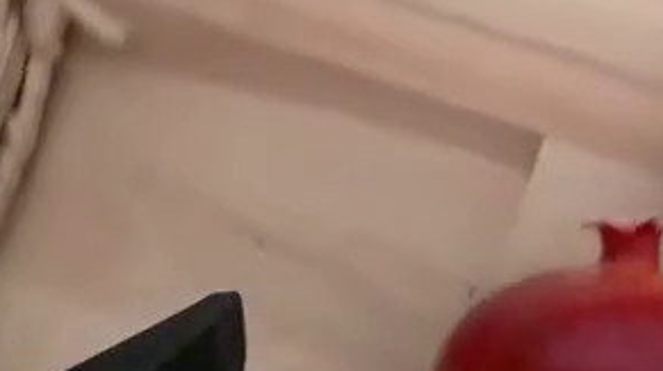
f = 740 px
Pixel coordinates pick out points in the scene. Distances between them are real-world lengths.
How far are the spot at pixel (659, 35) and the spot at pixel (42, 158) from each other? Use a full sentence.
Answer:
From the spot at pixel (659, 35) to the spot at pixel (42, 158) it is 191mm.
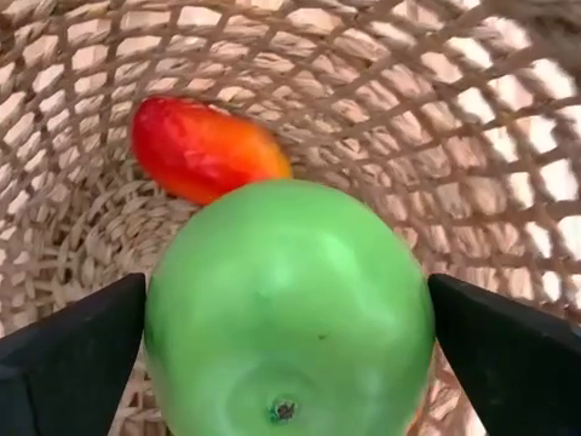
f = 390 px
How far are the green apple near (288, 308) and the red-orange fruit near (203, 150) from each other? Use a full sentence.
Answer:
From the green apple near (288, 308) to the red-orange fruit near (203, 150) it is 176mm.
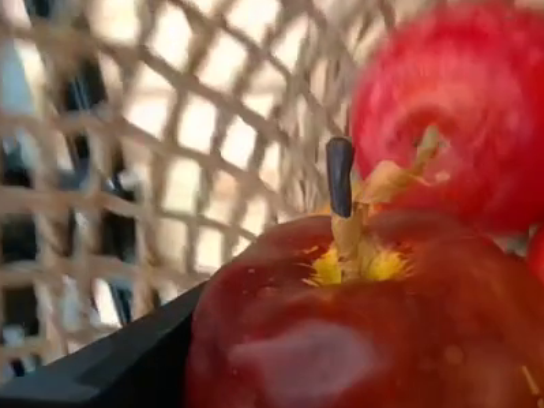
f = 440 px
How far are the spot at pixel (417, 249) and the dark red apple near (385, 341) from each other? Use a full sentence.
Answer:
From the spot at pixel (417, 249) to the dark red apple near (385, 341) it is 22mm.
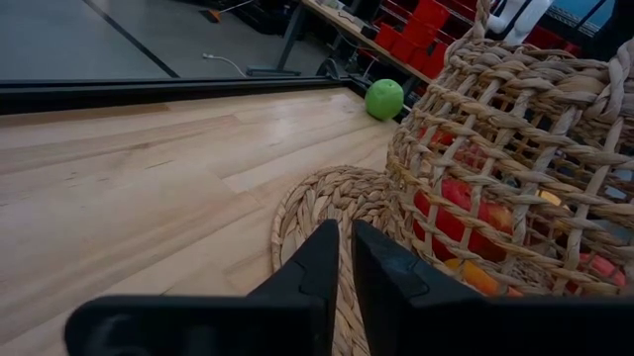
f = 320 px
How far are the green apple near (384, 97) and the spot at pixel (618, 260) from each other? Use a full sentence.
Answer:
From the green apple near (384, 97) to the spot at pixel (618, 260) it is 550mm.
